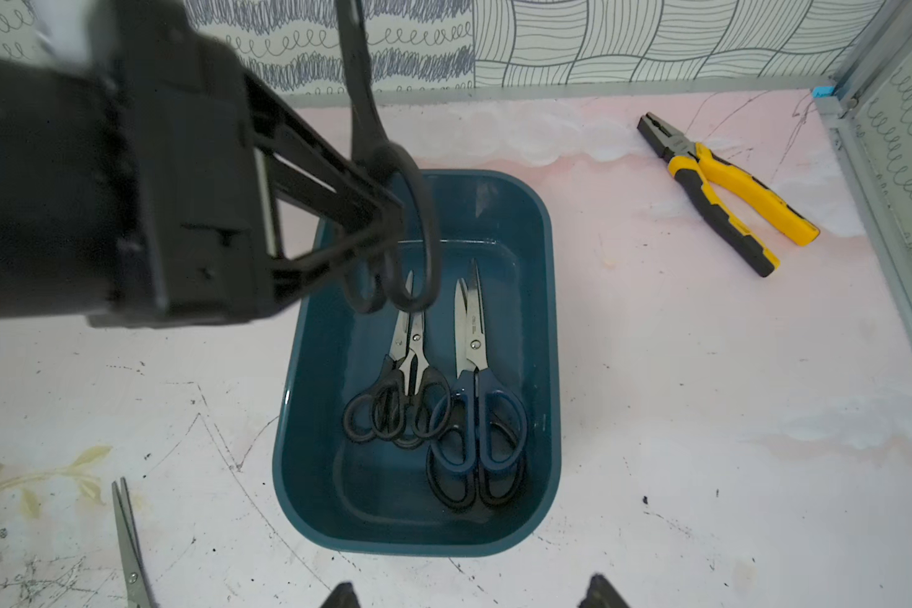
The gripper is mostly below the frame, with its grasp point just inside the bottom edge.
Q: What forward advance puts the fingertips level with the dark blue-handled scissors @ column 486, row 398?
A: 18.4 centimeters
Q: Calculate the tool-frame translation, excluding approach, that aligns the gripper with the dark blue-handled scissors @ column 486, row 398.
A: right by 1.2 centimeters; down by 6.0 centimeters
